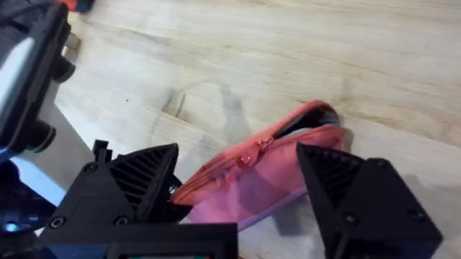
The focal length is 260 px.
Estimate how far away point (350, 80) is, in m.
0.335
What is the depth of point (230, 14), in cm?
45.9
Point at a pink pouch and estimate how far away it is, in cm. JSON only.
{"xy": [248, 180], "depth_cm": 28.7}
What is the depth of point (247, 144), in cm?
28.1
